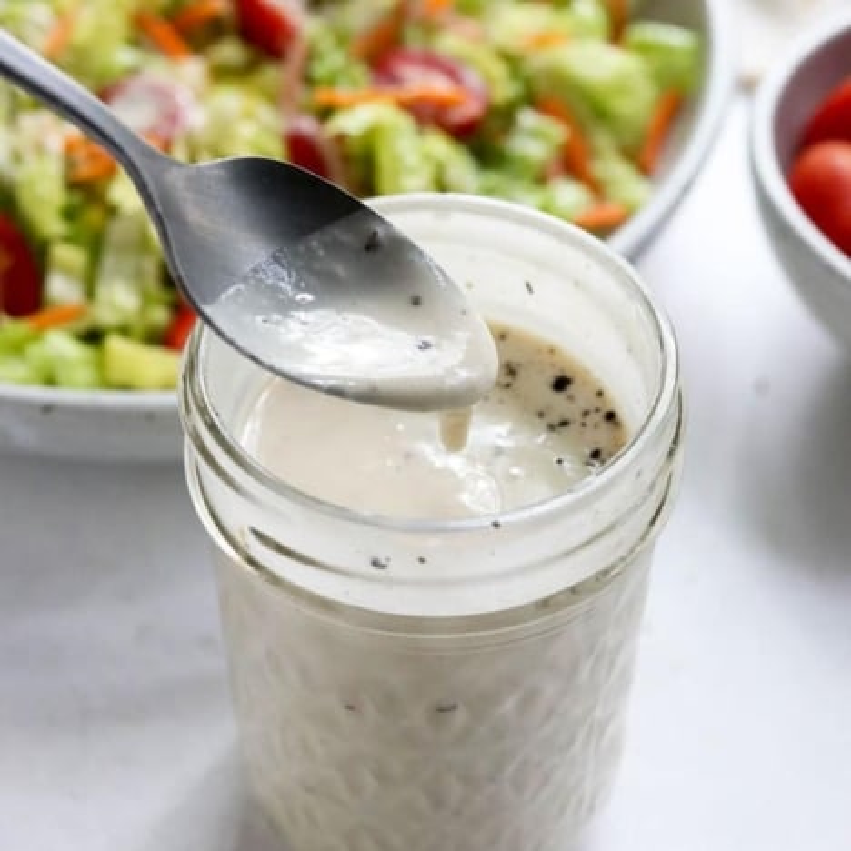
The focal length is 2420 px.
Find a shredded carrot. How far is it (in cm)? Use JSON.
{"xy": [391, 95], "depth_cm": 48.6}
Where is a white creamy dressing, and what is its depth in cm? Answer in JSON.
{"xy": [442, 453], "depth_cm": 35.2}
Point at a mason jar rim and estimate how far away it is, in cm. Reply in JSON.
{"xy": [517, 513], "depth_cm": 32.3}
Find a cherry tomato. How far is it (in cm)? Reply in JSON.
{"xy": [437, 75], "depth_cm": 49.1}
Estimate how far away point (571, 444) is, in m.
0.359
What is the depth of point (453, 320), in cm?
34.5
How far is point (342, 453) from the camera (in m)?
0.353
